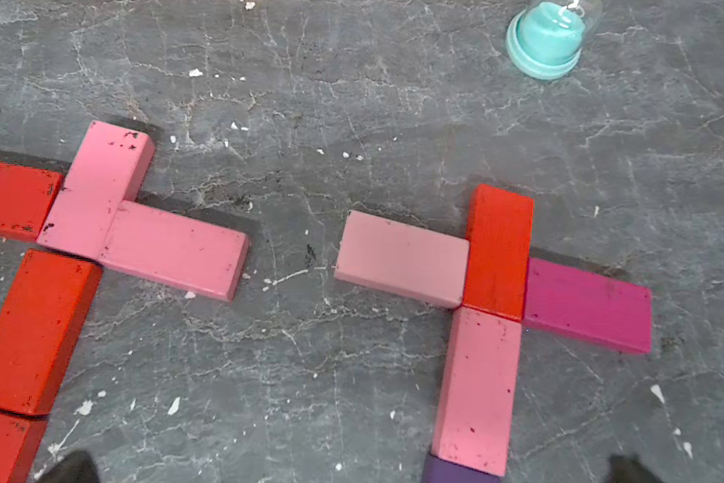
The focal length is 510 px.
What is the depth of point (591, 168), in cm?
27.9
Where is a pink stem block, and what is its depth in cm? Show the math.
Location: (110, 163)
Opposite edges: (66, 177), (119, 202)
Apparent span = √((119 − 66)² + (202 − 177)²) = 59 px
Actual span ≈ 2.8 cm
Depth = focal length × actual span ÷ apparent span = 510 × 2.8 ÷ 59 = 24.2 cm
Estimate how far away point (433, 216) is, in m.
0.262
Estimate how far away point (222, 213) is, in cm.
25.2
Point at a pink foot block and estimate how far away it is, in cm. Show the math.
Location: (408, 260)
Opposite edges: (341, 243), (464, 276)
Apparent span = √((464 − 341)² + (276 − 243)²) = 127 px
Actual span ≈ 5.9 cm
Depth = focal length × actual span ÷ apparent span = 510 × 5.9 ÷ 127 = 23.7 cm
